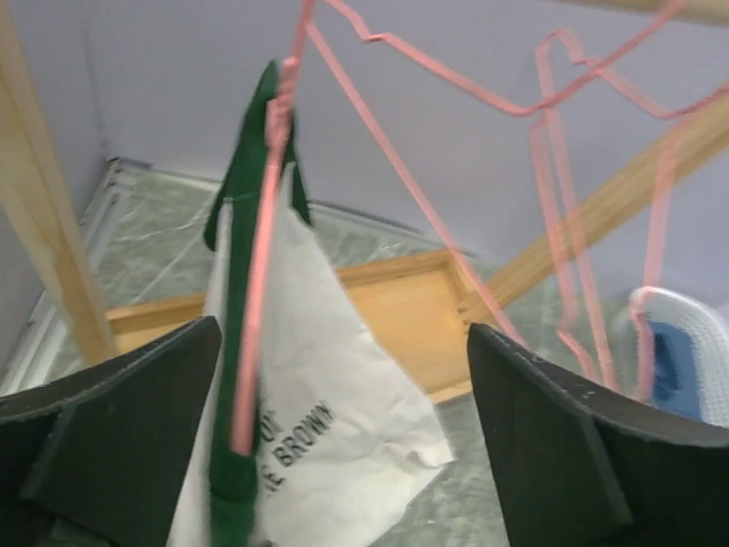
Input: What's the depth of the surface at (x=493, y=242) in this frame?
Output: Around 0.875 meters.
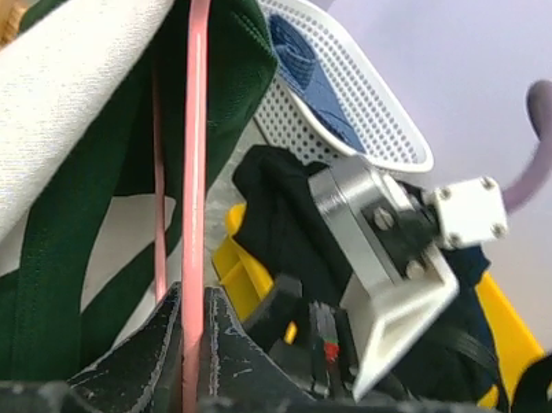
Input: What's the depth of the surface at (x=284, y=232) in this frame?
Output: Around 0.444 meters.
